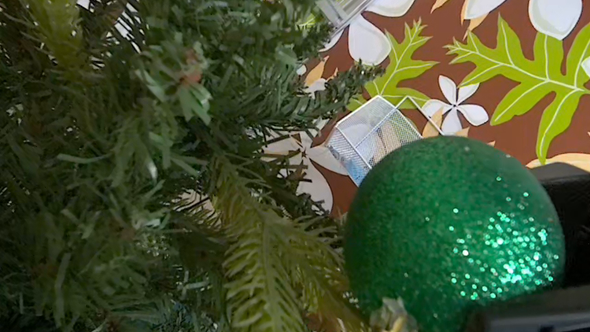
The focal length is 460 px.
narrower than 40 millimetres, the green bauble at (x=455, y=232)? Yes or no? No.
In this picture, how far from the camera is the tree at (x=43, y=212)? 145 millimetres, roughly.
